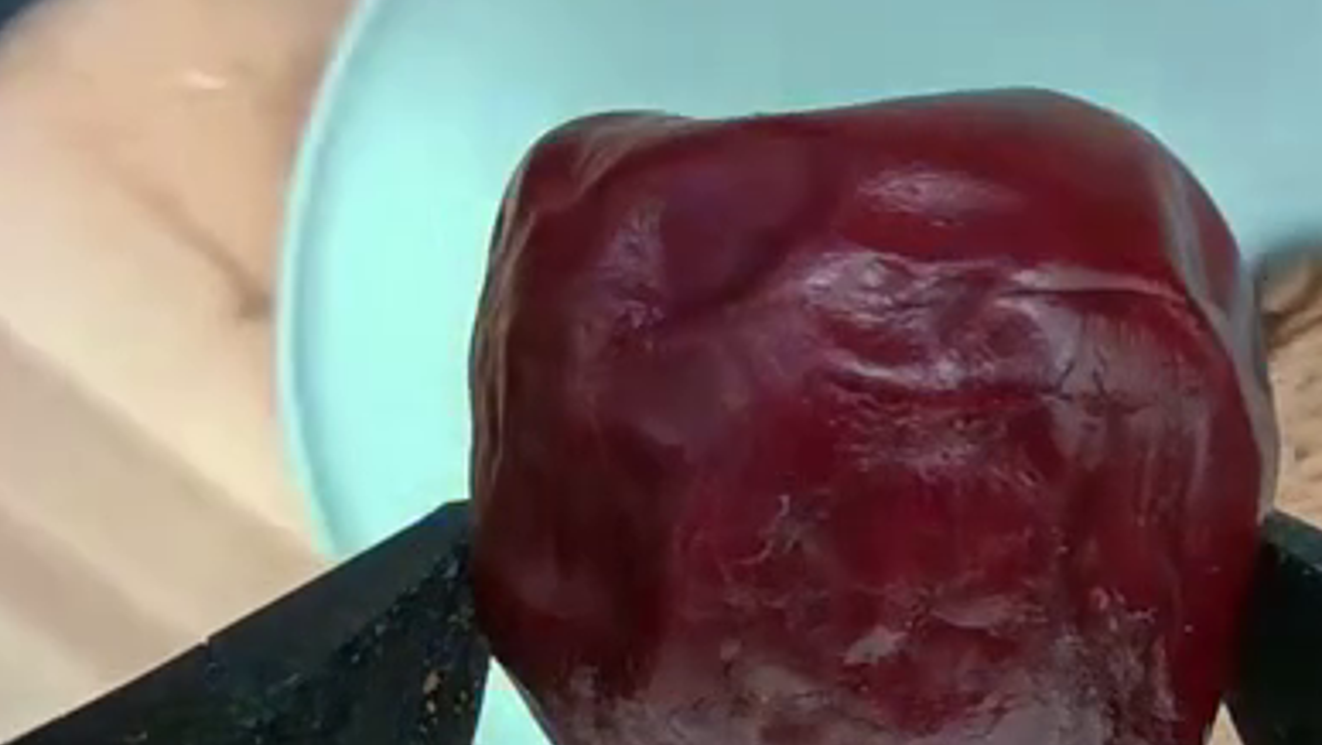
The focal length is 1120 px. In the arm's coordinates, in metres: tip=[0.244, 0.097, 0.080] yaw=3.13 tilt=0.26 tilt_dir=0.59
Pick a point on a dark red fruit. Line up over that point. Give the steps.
Dark red fruit: at (876, 531)
Where the gripper would land: (875, 560)
Offset right in the image ~ 0.003 m
Offset up in the image ~ 0.020 m
Image right, in the arm's axes = (cos(yaw), sin(yaw)) = (cos(3.13), sin(3.13)) = (-1.000, 0.012)
Image up, in the arm's axes = (-sin(yaw), cos(yaw)) = (-0.012, -1.000)
Move = offset right * image right + offset up * image up = 0.003 * (-1.000, 0.012) + 0.020 * (-0.012, -1.000) = (-0.003, -0.020) m
Target = tip + move = (0.244, 0.097) + (-0.003, -0.020) = (0.241, 0.077) m
Length of the move = sqrt((-0.003)**2 + (-0.020)**2) = 0.02022 m
Lined up already (within 0.02 m)? 0.02022 >= 0.02, so no
